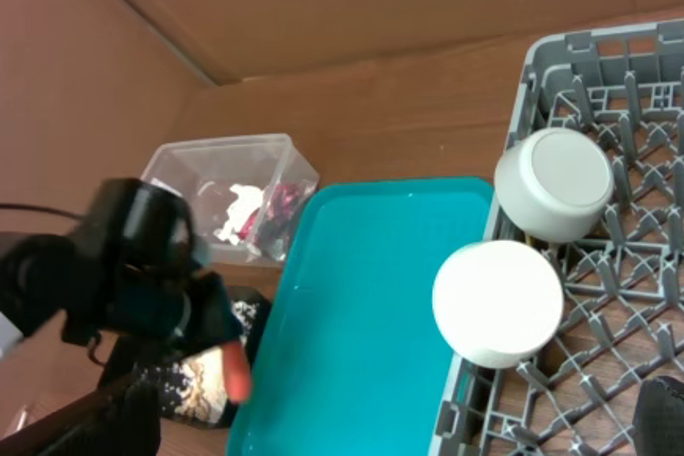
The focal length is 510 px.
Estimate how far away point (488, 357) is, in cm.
43.5
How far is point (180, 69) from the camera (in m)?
1.059
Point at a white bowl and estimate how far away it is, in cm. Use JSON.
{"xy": [552, 170], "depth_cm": 48.0}
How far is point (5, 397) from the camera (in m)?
0.809
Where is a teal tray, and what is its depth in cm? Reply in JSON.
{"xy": [335, 420], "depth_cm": 58.5}
